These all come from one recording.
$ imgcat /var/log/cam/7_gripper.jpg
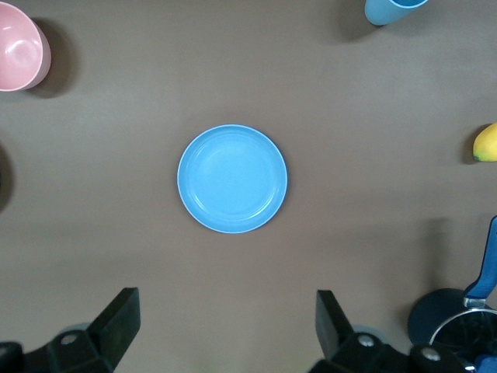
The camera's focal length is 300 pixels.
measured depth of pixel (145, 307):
616 millimetres
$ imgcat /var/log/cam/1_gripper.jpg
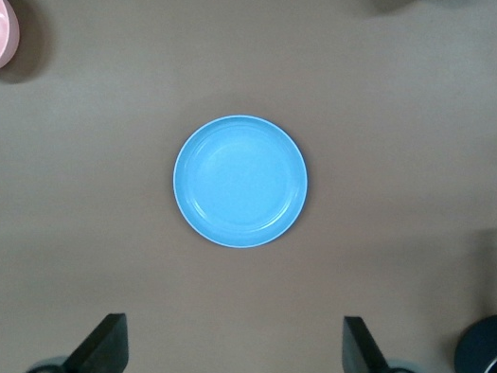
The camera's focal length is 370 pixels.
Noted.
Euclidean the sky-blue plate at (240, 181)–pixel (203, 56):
194 millimetres
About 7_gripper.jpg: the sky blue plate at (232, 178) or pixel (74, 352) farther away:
The sky blue plate at (232, 178)
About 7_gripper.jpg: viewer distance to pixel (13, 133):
563 millimetres
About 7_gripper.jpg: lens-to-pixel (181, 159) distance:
543 millimetres
